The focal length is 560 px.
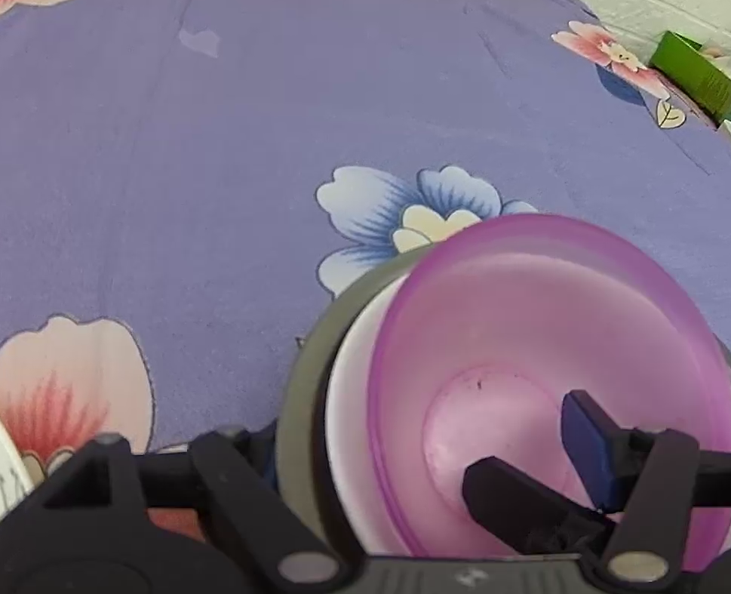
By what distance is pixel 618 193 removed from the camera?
324 mm

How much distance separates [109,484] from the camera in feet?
0.282

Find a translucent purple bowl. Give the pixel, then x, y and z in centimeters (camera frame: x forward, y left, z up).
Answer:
[535,309], at (15.3, -4.7, -0.4)

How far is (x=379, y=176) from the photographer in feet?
0.920

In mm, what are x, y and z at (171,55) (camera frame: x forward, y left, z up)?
(316, 128, 146)

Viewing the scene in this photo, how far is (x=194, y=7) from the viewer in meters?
0.369

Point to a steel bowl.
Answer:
(301, 392)

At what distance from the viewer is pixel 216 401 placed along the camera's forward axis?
18.3cm

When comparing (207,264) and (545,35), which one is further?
(545,35)

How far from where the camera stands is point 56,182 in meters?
0.228

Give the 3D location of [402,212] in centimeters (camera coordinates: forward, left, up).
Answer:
(26.6, -1.7, 4.0)

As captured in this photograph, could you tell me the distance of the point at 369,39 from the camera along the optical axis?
39.2 cm

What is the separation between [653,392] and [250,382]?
130mm

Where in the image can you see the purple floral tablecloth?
[233, 106]

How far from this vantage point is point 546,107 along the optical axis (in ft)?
1.247

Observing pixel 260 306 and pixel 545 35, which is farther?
pixel 545 35

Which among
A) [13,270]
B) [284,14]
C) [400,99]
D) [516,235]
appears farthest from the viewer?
[284,14]

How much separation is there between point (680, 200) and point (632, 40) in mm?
631

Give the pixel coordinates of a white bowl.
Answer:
(350,407)

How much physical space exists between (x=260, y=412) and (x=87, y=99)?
8.16 inches

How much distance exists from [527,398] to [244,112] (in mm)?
217
